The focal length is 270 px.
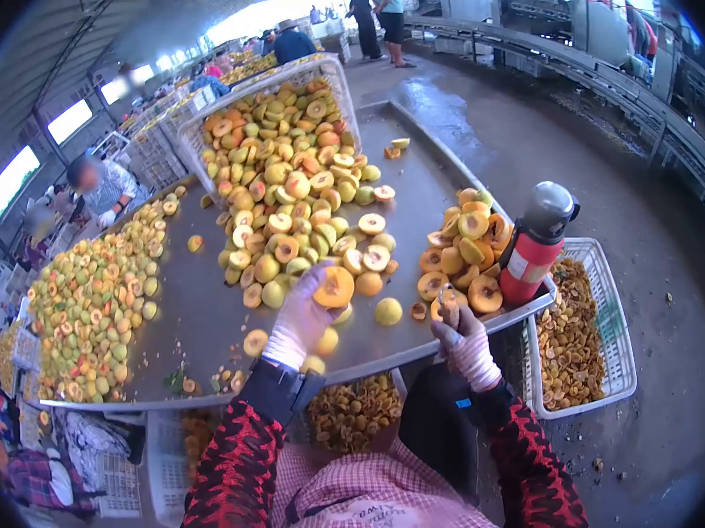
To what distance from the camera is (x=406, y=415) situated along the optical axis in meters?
0.54

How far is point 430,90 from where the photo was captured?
2016 millimetres

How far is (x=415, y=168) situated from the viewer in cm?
81.0

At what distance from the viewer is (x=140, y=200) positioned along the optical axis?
4.449 feet

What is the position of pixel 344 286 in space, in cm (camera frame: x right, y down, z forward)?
(-1.2, 3.3, 40.6)

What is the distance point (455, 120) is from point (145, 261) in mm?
2012

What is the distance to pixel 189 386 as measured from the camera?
0.53 meters

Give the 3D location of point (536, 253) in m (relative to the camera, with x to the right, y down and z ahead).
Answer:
(0.289, -0.018, 0.357)

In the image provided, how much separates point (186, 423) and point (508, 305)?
1.15 meters

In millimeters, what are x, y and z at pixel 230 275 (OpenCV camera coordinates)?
(-335, 31, 696)

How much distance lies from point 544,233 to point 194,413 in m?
1.13

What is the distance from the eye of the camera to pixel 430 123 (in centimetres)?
166.3

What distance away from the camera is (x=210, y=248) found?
0.86 metres

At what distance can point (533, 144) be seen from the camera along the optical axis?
4.931 feet

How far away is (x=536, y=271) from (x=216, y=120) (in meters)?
1.01

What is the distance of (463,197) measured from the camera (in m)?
0.61

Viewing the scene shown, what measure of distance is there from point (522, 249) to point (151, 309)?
1005 mm

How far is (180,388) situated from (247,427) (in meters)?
0.41
